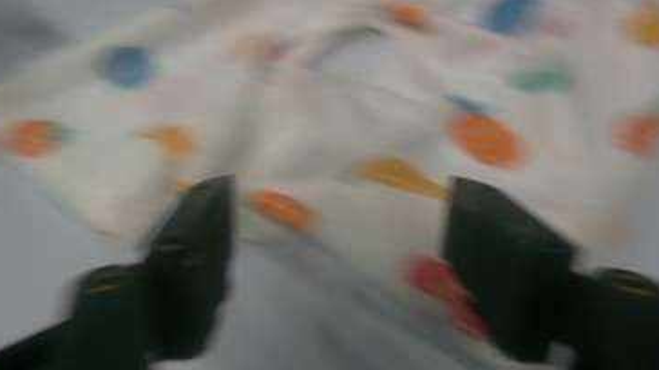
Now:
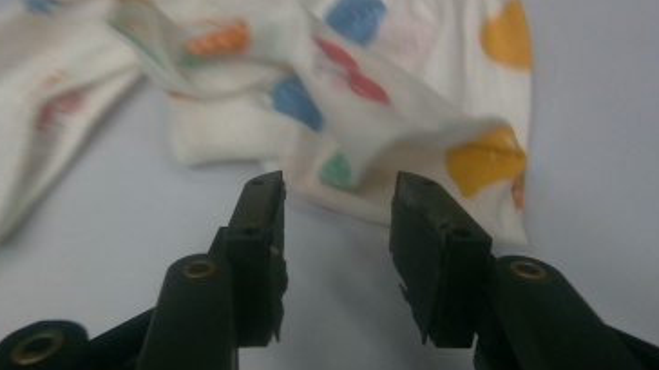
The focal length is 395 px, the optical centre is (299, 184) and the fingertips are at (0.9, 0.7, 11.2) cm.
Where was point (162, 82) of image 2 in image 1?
[367, 44]
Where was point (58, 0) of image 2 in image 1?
out of view
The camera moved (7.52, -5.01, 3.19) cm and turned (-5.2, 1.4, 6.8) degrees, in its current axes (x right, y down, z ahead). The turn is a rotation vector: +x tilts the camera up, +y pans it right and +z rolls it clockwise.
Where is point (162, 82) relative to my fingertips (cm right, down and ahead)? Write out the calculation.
Same point in image 1: (367, 44)
Lens distortion: small
With the camera's turn undone = (367, 44) rotated by (5.2, -1.4, -6.8) degrees = (340, -4)
Parallax in x = 340 - 162 = 178 px
Pixels from centre = 340 - 299 = 41 px
Depth = (focal length * move right - pixels from centre * move ahead) / parallax = (395 * 7.52 - 41 * 3.19) / 178 = (2970.4 - 130.79) / 178 = 2839.61 / 178 = 16.0 cm
Right of the camera = (x - centre x) * depth / focal length = (162 - 299) * 16.0 / 395 = -5.5 cm
Down from the camera = (y - centre y) * depth / focal length = (82 - 184) * 16.0 / 395 = -4.1 cm
From the fingertips = (right, down, depth) - fingertips = (-5.5, -4.1, 16.0) - (0.9, 0.7, 11.2) = (-6.4, -4.8, 4.8) cm
Is that point where the fingertips would close? no
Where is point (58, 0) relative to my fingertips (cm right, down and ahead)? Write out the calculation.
Same point in image 1: out of view, so can't triangulate
Depth: about 19.3 cm
Right of the camera: about -11.9 cm
Down from the camera: about -9.1 cm
From the fingertips = (right, down, depth) - fingertips = (-11.9, -9.1, 19.3) - (0.9, 0.7, 11.2) = (-12.8, -9.8, 8.1) cm
Is that point where the fingertips would close? no
